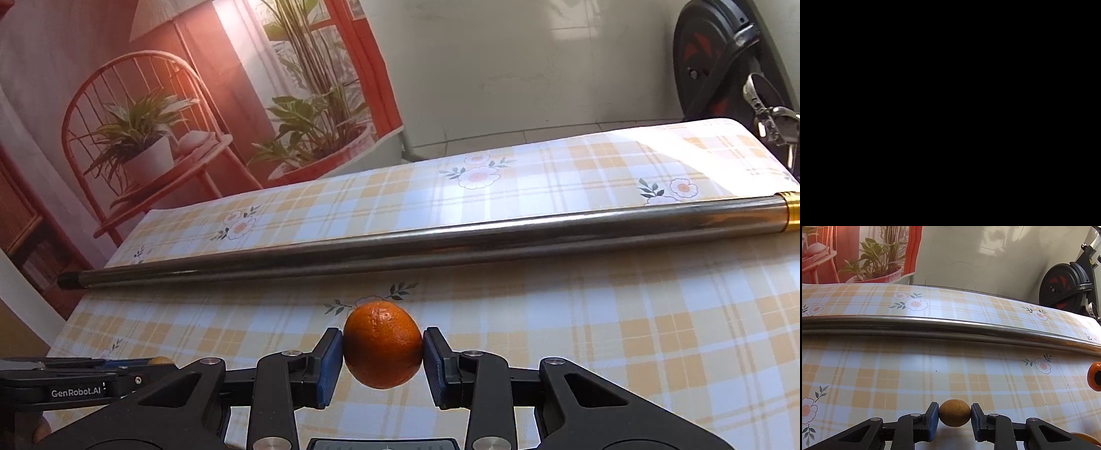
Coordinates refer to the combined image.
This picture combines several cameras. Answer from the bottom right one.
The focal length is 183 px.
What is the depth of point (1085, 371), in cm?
28.1
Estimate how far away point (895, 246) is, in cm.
75.7
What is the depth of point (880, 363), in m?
0.204
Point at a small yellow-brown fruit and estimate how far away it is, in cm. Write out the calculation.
Position in the image: (954, 412)
Edges: (954, 399), (954, 427)
Size in the image = 427 - 399 = 28 px
Physical size: about 2.2 cm
Depth = focal length * physical size / size in the image = 183 * 2.2 / 28 = 14.4 cm
